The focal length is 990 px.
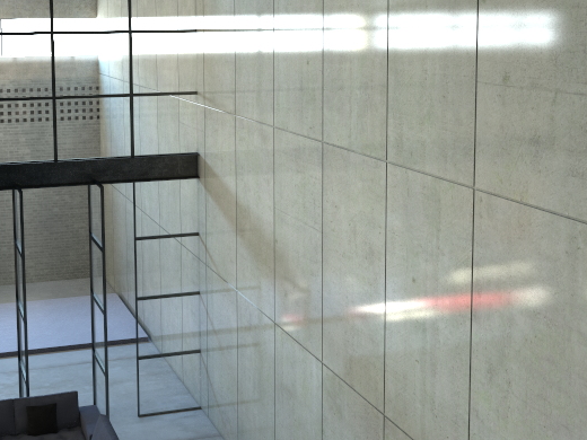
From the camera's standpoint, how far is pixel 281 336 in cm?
1144

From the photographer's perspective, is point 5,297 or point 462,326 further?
point 5,297

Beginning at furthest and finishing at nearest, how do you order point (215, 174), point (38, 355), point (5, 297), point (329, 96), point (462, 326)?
1. point (5, 297)
2. point (38, 355)
3. point (215, 174)
4. point (329, 96)
5. point (462, 326)

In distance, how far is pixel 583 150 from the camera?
613 cm

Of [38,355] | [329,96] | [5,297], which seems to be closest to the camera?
[329,96]

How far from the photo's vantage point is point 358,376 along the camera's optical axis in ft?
31.3

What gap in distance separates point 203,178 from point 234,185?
4.62 feet

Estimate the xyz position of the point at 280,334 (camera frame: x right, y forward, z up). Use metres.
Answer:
(-0.16, 11.47, -1.30)

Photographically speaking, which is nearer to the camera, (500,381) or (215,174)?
(500,381)

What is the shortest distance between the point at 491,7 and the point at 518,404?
9.00ft

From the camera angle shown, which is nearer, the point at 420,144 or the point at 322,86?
the point at 420,144

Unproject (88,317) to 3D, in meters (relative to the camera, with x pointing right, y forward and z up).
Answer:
(-3.92, 18.95, -1.86)

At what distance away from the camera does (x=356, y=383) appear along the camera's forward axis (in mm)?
9589

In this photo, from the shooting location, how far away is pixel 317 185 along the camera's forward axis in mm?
10093

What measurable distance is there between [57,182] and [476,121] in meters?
7.82

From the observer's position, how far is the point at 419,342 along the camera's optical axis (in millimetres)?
8332

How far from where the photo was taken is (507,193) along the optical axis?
6.93 m

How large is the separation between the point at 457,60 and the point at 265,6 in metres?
4.22

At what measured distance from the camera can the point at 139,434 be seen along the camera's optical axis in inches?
553

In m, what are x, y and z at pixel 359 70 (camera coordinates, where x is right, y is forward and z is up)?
(0.60, 8.96, 1.36)

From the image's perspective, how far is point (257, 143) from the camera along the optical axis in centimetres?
1172

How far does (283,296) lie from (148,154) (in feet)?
12.3

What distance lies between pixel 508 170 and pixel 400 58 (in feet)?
5.76
